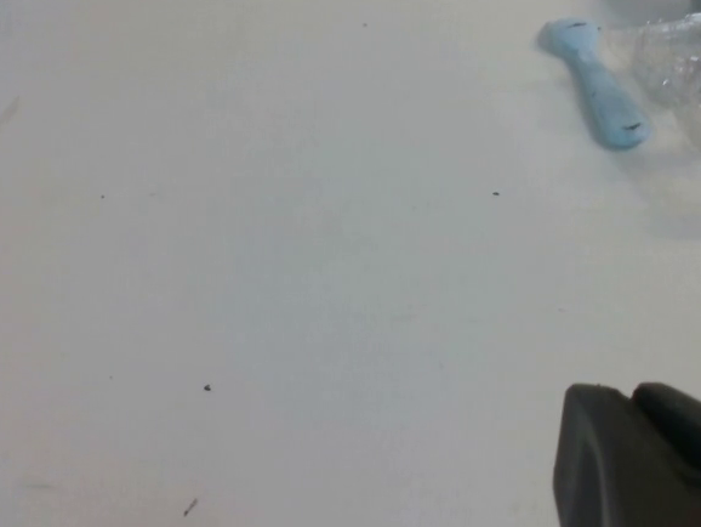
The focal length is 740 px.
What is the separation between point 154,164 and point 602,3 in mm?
324

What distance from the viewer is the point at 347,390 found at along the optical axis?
290mm

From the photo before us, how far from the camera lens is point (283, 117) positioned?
458mm

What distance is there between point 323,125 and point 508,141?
11.1 cm

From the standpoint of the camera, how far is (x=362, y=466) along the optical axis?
0.26 meters

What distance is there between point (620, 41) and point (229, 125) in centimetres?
25.0

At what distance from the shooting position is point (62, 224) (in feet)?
1.31

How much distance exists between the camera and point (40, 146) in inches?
18.27

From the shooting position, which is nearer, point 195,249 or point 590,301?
point 590,301

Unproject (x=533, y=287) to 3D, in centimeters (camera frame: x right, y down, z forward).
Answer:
(7.9, 1.0, 32.1)

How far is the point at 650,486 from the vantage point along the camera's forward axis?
0.264 ft

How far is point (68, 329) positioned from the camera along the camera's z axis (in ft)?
1.10

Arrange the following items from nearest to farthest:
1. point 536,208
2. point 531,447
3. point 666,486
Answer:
1. point 666,486
2. point 531,447
3. point 536,208

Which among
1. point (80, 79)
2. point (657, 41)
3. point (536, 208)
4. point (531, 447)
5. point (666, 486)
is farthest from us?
point (80, 79)

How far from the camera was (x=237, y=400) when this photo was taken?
293mm

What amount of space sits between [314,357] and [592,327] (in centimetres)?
11.4

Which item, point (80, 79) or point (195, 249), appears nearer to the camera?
point (195, 249)

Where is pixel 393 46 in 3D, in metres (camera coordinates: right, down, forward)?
(0.029, -0.148, 0.510)

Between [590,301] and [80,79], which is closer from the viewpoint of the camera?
[590,301]

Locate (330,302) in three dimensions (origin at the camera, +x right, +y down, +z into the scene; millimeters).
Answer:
(-9, 18, 328)

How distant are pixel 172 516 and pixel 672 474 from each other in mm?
211

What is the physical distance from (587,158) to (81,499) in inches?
11.29

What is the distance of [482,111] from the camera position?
0.43m
